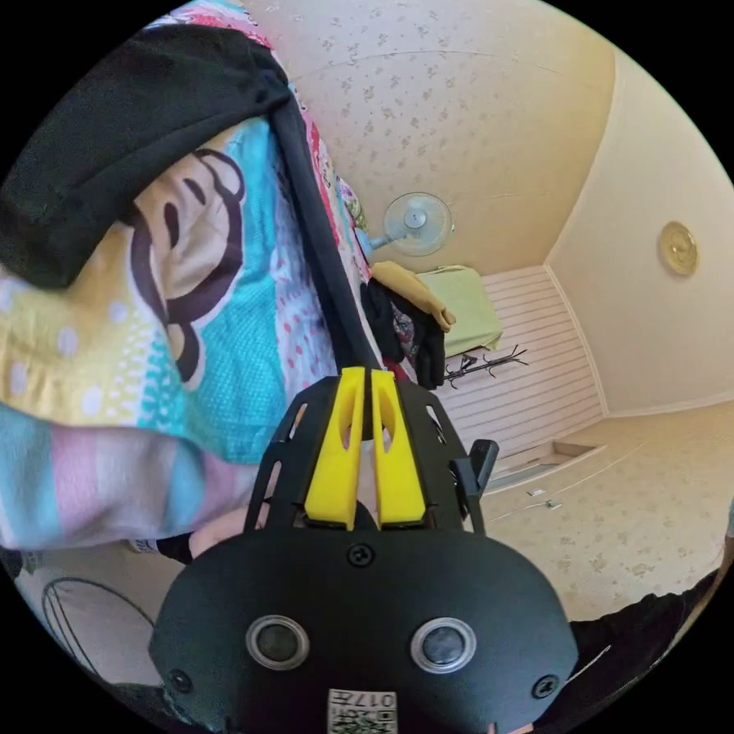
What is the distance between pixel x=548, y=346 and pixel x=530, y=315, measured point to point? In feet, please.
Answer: 1.4
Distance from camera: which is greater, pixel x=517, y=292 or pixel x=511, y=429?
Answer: pixel x=517, y=292
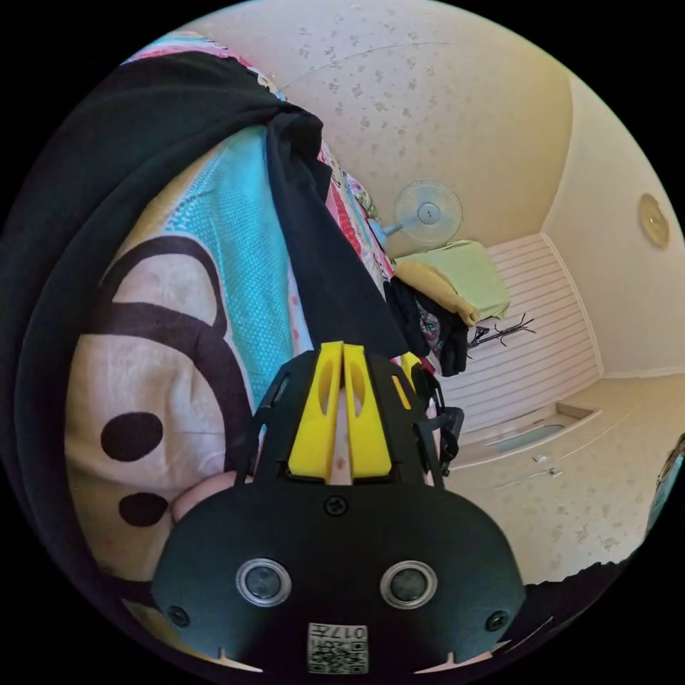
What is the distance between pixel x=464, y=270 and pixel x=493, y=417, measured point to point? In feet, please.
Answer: 5.8
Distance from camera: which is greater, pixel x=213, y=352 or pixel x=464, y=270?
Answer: pixel x=464, y=270
